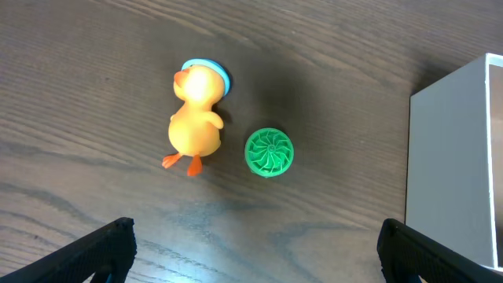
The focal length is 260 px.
[INFO] end effector approach offset of the duck at pixel (201, 83): 7.2 inches.
[INFO] camera-to-green toy at pixel (269, 146) distance: 10.4 inches.
[INFO] required lateral move for the duck at pixel (201, 83): Left.
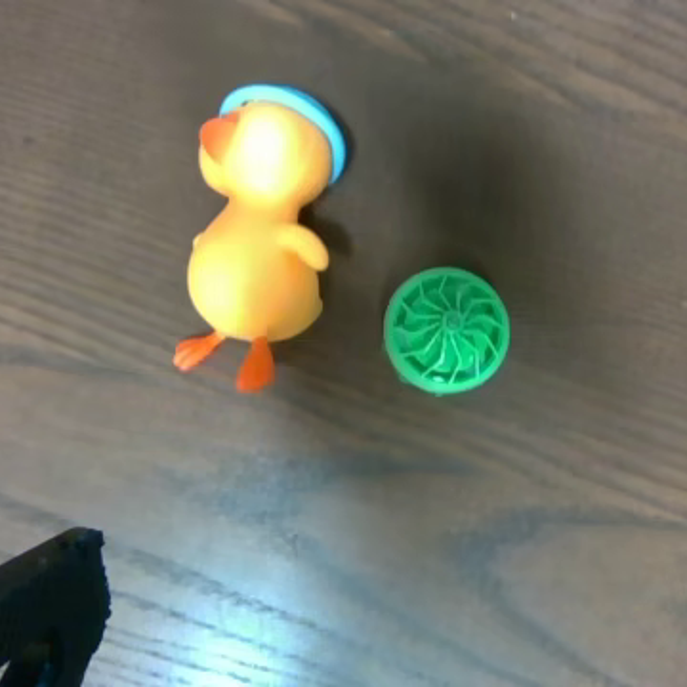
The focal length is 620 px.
[INFO] end effector approach offset of the green toy at pixel (447, 313): 6.3 inches.
[INFO] camera-to-duck at pixel (271, 145) distance: 9.3 inches.
[INFO] required lateral move for the green toy at pixel (447, 313): Right.
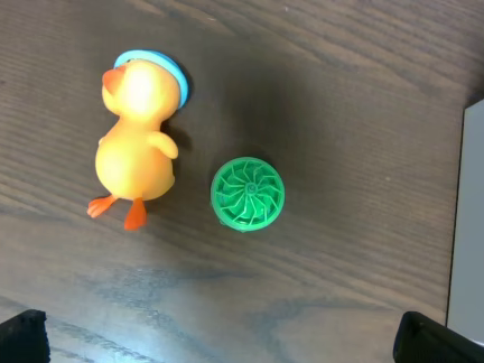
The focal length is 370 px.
[INFO] end effector approach offset of the green toy at pixel (248, 185): 6.2 inches.
[INFO] camera-to-duck at pixel (145, 87) distance: 9.3 inches.
[INFO] required lateral move for the green toy at pixel (248, 185): Right.
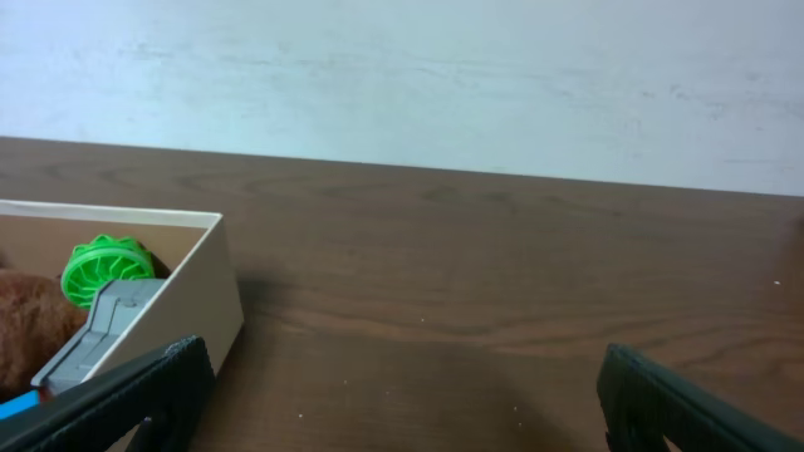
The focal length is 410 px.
[INFO] end effector approach offset of the green toy at pixel (107, 259): 6.1 inches.
[INFO] required lateral move for the green toy at pixel (107, 259): Left.
